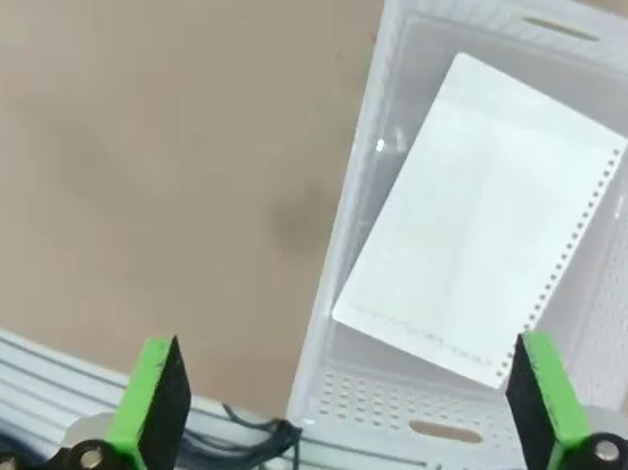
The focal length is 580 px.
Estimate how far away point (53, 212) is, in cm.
40.9
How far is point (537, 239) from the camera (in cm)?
40.0
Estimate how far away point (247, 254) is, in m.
0.409
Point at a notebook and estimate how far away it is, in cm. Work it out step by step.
Position in the image: (502, 184)
Edges: (417, 355), (545, 94)
Apparent size = sqrt((545 - 417)**2 + (355 - 94)**2) = 291 px
Actual size ~ 20.9 cm
Distance from the camera = focal length * actual size / apparent size = 580 * 20.9 / 291 = 41.7 cm
